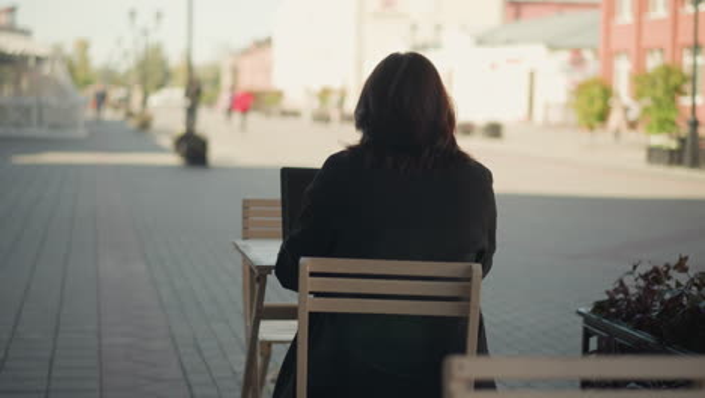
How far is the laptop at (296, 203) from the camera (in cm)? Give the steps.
Edge pixels: (285, 167), (285, 240)
Physical size ≈ 27.0 cm
Size in the image = 240 - 167 = 73 px
Focal length ≈ 1160 px
Distance = focal length × physical size / size in the image = 1160 × 27.0 / 73 = 429.0 cm
